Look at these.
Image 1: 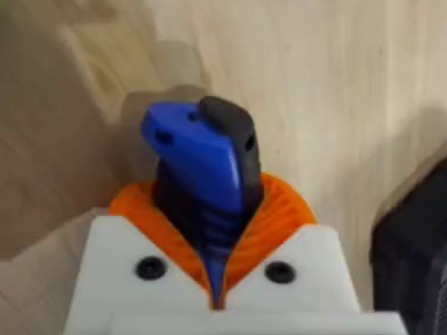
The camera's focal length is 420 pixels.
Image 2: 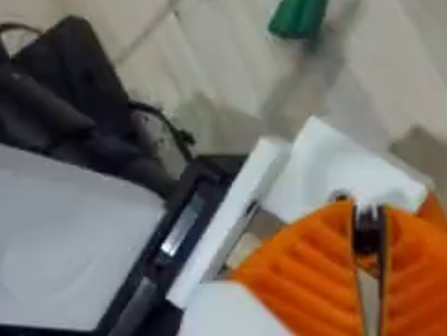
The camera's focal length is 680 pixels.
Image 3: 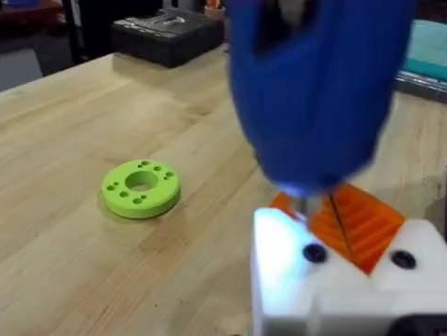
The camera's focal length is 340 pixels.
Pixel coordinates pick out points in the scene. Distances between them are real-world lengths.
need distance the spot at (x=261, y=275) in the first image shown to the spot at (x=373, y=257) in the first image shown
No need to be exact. 32 cm
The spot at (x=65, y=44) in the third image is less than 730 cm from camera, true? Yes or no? yes
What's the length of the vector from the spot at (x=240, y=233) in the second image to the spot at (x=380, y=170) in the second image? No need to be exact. 6 cm
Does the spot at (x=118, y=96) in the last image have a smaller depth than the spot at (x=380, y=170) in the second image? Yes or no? no
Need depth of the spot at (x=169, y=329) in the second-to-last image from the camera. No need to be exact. 28 cm
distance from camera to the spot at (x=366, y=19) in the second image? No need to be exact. 41 cm
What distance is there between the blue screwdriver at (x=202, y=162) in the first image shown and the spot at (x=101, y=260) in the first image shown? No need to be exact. 5 cm
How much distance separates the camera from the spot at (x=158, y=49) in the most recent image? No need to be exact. 71 cm
